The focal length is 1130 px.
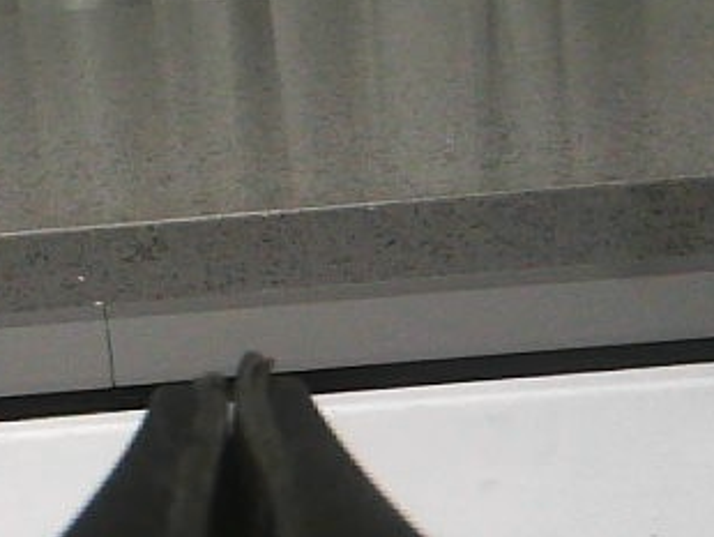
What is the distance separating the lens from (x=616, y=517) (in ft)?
1.51

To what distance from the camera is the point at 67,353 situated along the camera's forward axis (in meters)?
0.54

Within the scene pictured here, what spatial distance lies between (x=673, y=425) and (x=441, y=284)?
116mm

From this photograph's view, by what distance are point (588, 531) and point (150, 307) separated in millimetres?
215

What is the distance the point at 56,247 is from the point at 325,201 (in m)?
0.13

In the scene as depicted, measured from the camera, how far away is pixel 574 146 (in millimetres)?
581

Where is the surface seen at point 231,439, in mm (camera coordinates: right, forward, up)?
(-12, 112, -17)

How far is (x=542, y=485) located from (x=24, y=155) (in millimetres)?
337

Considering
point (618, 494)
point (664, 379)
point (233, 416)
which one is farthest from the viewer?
point (664, 379)

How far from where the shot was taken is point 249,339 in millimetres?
548

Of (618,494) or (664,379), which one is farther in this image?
(664,379)

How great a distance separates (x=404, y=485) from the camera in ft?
1.59

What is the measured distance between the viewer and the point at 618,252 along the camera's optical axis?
54.1 centimetres

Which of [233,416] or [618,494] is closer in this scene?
[233,416]

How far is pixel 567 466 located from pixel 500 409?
54mm

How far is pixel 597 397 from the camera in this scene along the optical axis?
547 millimetres

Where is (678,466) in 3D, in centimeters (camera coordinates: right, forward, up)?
(13.0, 49.2, -8.0)

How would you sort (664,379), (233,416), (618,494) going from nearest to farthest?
1. (233,416)
2. (618,494)
3. (664,379)

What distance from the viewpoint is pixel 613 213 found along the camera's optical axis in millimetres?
532

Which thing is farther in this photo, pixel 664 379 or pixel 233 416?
pixel 664 379

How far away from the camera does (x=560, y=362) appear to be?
1.872 ft

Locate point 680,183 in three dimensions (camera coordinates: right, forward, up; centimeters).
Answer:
(14.4, 52.8, 3.9)

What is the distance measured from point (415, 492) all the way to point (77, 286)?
0.18 meters
